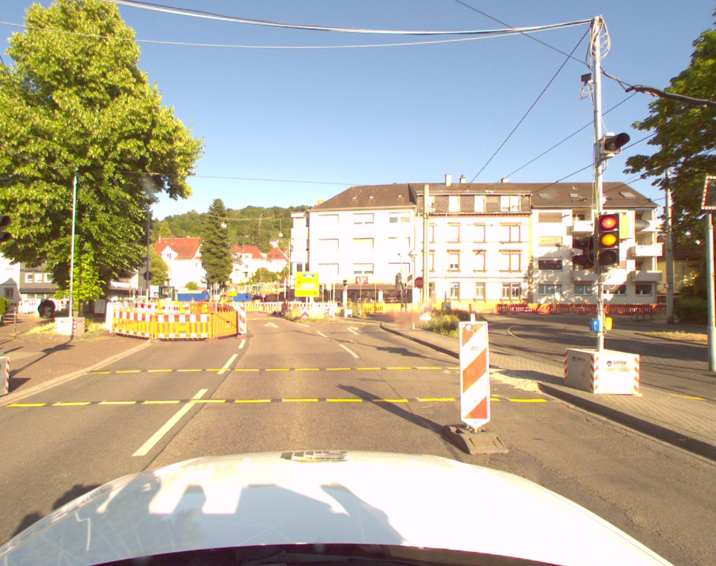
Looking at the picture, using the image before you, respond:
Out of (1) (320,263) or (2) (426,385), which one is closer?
(2) (426,385)

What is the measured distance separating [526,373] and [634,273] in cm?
5034

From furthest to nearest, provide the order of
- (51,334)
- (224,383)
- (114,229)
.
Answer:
(114,229), (51,334), (224,383)

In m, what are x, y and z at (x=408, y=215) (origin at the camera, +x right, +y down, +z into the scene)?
(5.53, -7.74, 49.28)

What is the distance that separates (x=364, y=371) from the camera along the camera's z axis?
856 centimetres

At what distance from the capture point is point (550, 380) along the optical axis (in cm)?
749

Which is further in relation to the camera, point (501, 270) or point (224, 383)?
point (501, 270)

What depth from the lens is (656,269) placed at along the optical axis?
50.4 m

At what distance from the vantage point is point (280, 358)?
33.5ft

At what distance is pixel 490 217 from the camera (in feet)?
163

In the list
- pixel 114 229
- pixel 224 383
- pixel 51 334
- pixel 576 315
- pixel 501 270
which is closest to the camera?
pixel 224 383

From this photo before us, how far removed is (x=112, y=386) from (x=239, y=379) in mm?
2248

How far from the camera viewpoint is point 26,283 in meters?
54.5

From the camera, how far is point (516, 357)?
35.0 ft

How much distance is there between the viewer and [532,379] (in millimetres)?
7604

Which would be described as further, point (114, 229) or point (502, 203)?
point (502, 203)

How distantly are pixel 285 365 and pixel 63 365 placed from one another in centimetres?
529

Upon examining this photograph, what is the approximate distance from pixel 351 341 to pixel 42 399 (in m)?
10.1

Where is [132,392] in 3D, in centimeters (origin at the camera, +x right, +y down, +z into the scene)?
(-379, 181, 633)

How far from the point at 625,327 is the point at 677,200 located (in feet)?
32.8

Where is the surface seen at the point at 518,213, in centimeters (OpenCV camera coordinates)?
(1797, -780, 4984)

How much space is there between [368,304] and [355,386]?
117ft

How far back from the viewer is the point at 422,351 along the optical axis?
12.1m
